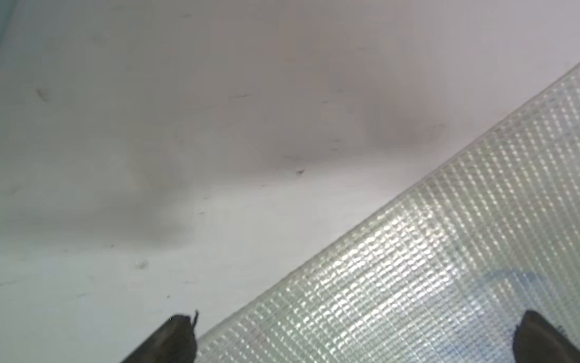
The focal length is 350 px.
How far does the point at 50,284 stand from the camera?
0.133m

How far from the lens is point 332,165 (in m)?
0.112

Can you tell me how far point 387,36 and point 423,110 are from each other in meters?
0.024

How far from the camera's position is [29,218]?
123 mm

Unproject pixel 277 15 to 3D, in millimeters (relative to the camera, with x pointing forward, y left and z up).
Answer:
(95, 3, 43)

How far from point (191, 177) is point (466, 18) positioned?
94 millimetres

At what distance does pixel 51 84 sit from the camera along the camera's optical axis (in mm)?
104

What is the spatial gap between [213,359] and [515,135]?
0.426 ft

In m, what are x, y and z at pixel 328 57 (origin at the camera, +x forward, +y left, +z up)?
(0.098, -0.011, 0.034)

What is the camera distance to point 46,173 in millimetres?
117

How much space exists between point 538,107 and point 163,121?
11.5 centimetres

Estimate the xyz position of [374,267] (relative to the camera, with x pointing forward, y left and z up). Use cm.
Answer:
(12.7, -3.1, -2.8)

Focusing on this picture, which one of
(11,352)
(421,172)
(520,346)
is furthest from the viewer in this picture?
(11,352)

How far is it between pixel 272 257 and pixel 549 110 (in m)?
0.102

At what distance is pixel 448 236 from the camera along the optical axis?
121mm

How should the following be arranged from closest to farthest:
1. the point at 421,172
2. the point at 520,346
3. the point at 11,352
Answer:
the point at 520,346 < the point at 421,172 < the point at 11,352

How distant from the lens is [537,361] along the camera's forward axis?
80mm

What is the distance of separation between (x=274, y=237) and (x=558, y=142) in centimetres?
10.0

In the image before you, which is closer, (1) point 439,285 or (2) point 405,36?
(2) point 405,36

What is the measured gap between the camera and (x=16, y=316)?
0.138 m

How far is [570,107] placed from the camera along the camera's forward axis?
9.8 centimetres

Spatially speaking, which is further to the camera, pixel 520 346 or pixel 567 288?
pixel 567 288

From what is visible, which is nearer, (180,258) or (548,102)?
(548,102)
